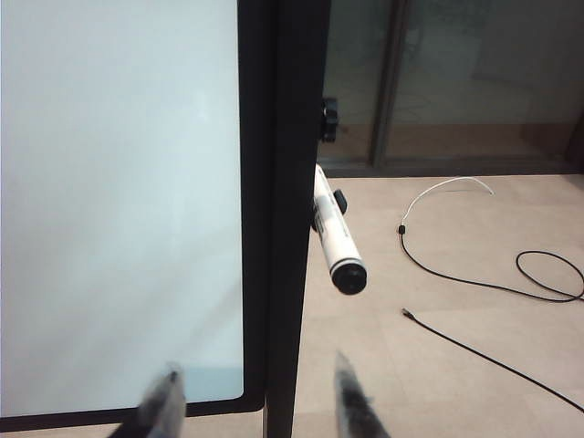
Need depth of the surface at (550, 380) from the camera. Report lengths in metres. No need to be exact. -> About 1.13 metres.
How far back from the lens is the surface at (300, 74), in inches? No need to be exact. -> About 7 inches.
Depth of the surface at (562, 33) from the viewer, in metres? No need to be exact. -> About 1.72 metres.
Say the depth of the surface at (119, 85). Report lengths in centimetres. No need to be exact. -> About 18 centimetres.
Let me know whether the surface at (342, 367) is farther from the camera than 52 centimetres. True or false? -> True.
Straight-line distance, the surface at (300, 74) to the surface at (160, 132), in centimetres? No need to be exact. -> About 7 centimetres.
